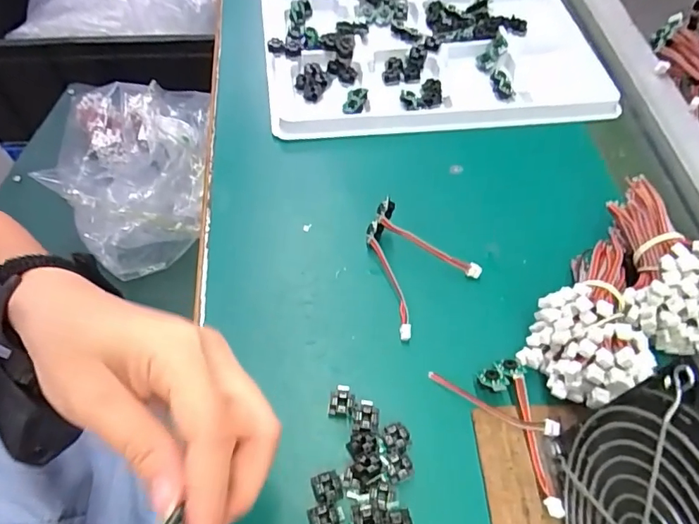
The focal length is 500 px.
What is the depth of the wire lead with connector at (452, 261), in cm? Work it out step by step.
Opposite edges: (379, 205), (478, 279)
Real span ~ 8.2 cm
Apparent span = sqrt((478 - 379)**2 + (279 - 205)**2) = 124 px
Distance from the camera = focal length * real span / apparent span = 500 * 8.2 / 124 = 33.1 cm
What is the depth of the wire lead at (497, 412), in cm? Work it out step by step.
Opposite edges: (429, 379), (560, 432)
Real span ~ 8.0 cm
Apparent span = sqrt((560 - 429)**2 + (432 - 379)**2) = 141 px
Distance from the camera = focal length * real span / apparent span = 500 * 8.0 / 141 = 28.4 cm
